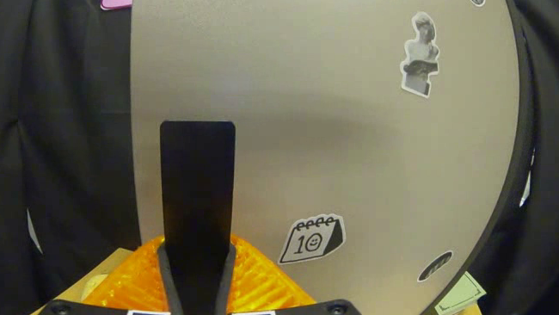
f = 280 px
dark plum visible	no
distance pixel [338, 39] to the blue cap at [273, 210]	no blue cap visible
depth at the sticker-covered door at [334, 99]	15.1 cm
